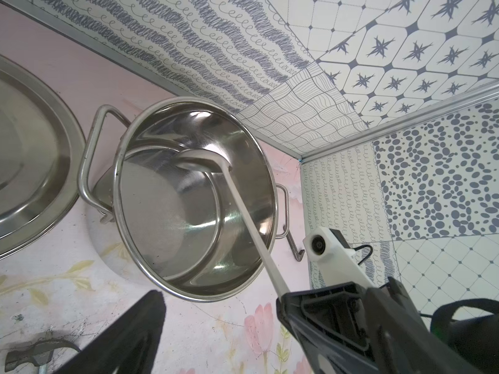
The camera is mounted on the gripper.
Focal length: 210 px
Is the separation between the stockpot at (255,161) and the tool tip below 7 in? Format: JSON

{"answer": false}

